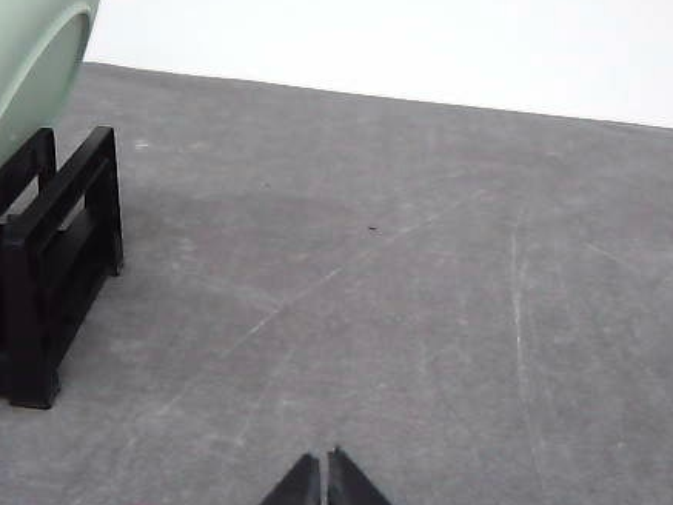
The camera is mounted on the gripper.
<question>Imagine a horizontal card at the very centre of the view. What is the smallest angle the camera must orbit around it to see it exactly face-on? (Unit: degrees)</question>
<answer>61°</answer>
